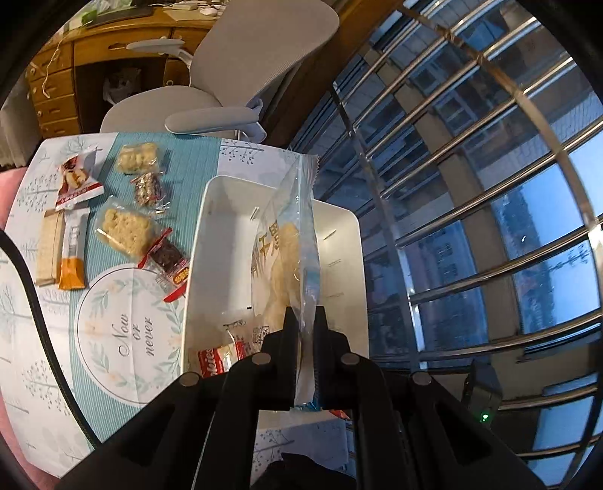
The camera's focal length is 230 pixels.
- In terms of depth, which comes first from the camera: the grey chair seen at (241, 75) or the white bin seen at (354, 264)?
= white bin
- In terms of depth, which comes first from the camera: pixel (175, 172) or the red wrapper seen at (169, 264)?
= red wrapper seen at (169, 264)
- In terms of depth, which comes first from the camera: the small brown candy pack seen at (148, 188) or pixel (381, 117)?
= small brown candy pack seen at (148, 188)
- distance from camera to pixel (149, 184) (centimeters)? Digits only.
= 29.1
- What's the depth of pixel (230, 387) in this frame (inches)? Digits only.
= 2.4
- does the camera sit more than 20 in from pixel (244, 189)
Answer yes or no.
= No.
